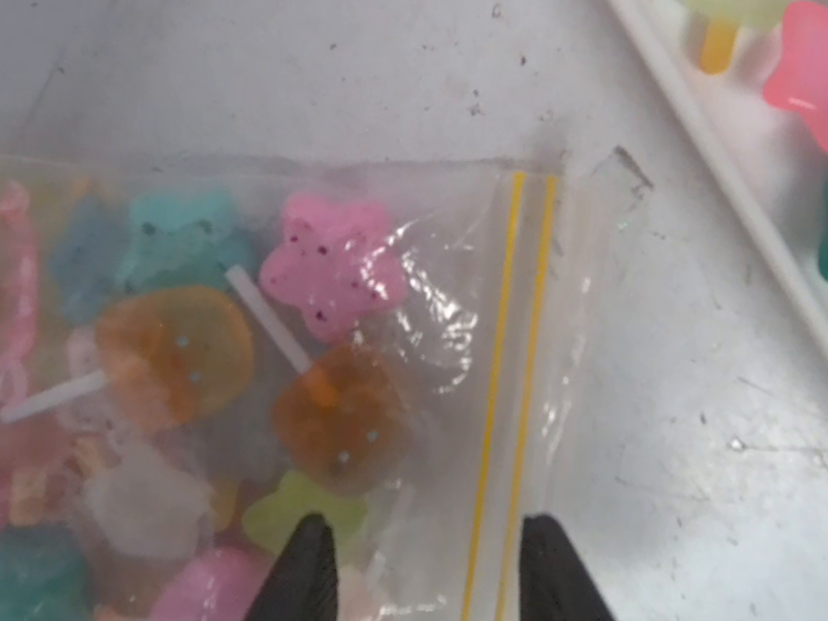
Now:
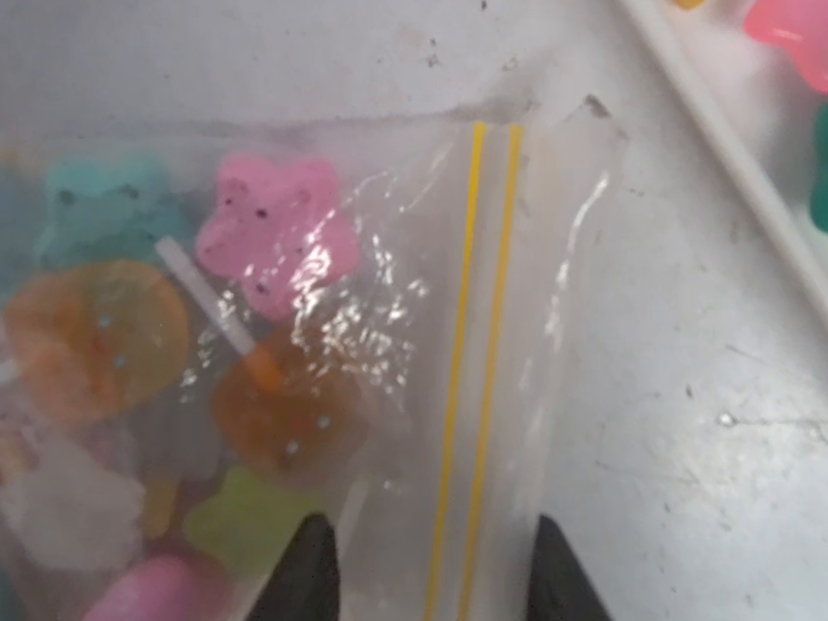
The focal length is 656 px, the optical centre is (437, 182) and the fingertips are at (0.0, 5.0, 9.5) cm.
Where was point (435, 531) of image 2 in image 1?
[472, 541]
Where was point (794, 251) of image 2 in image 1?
[801, 299]
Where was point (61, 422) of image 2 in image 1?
[140, 427]
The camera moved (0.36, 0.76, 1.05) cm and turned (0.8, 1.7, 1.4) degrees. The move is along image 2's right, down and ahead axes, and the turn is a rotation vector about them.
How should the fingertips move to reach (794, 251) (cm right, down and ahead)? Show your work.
In image 1: (801, 299)
Lens distortion: small, but non-square pixels can throw off triangulation
Estimated depth ~ 9.2 cm
Right of the camera = (x - centre x) * depth / focal length = (794 - 437) * 9.2 / 656 = 5.0 cm
Down from the camera = (y - centre y) * depth / focal length = (251 - 182) * 9.2 / 656 = 1.0 cm
From the fingertips = (right, down, depth) - fingertips = (5.0, 1.0, 9.2) - (0.0, 5.0, 9.5) = (5.0, -4.0, -0.3) cm
Between the fingers? no
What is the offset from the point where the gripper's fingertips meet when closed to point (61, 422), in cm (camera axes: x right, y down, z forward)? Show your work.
In image 1: (140, 427)
Lens distortion: small
Corrected for the turn = (140, 427) rotated by (-0.8, -1.7, -1.4) degrees = (121, 449)
Parallax in x = 121 - 61 = 60 px
Pixels from centre = 121 - 437 = -316 px
Depth = (focal length * move right - pixels from centre * move ahead) / parallax = (656 * 0.36 - (-316) * 1.05) / 60 = (236.16 - (-331.8)) / 60 = 567.96 / 60 = 9.5 cm
Right of the camera ~ -5.4 cm
Down from the camera ~ 3.3 cm
From the fingertips = (right, down, depth) - fingertips = (-5.4, 3.3, 9.5) - (0.0, 5.0, 9.5) = (-5.4, -1.7, 0.0) cm
Between the fingers? no
